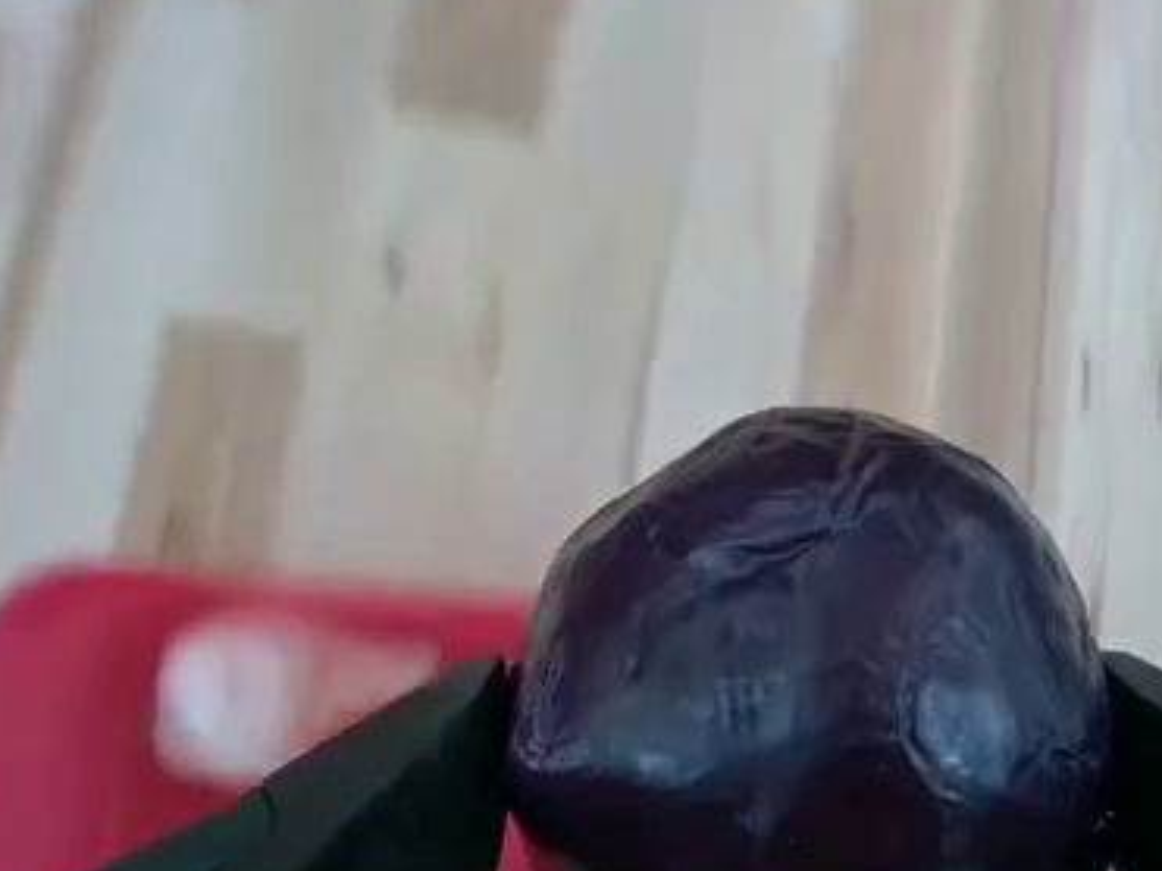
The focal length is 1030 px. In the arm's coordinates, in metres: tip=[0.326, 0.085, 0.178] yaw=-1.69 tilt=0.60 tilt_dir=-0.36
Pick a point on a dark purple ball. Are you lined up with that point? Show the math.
Dark purple ball: at (806, 737)
Where the gripper would land, going straight down: (800, 706)
Offset right in the image ≈ -0.006 m
Offset up in the image ≈ -0.004 m
Image right, in the arm's axes = (cos(yaw), sin(yaw)) = (cos(-1.69), sin(-1.69)) = (-0.119, -0.993)
Image up, in the arm's axes = (-sin(yaw), cos(yaw)) = (0.993, -0.119)
Move = offset right · image right + offset up · image up = -0.006 · (-0.119, -0.993) + (-0.004) · (0.993, -0.119) = (-0.003, 0.006) m
Target = tip + move = (0.326, 0.085) + (-0.003, 0.006) = (0.323, 0.091) m
Length of the move = √((-0.003)² + 0.006²) = 0.007 m
Lined up (within 0.02 m)? 0.007 < 0.02, so yes
